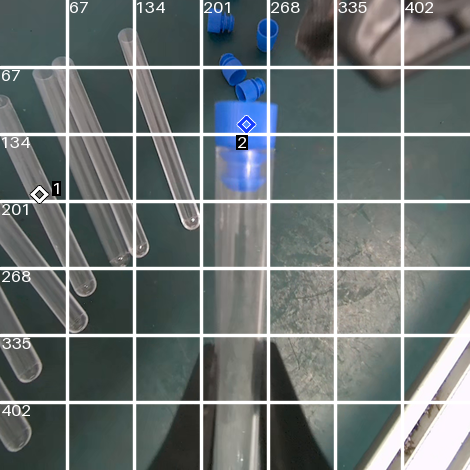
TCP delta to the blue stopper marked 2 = 0.1 inches right; 2.8 inches up; 0.4 inches forward
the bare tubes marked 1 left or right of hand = Left
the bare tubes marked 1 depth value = 8.2 inches
